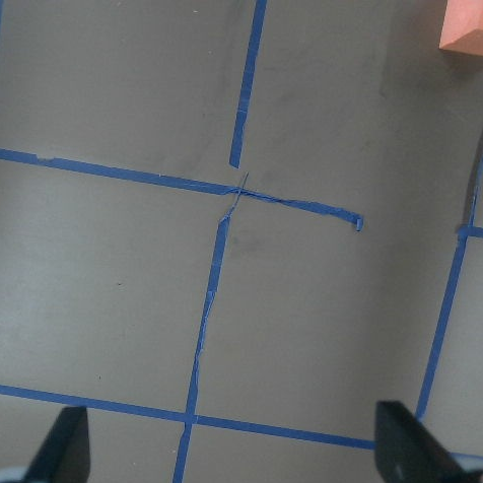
the orange block at (480,25) separation from fingertips ... 39.5 cm
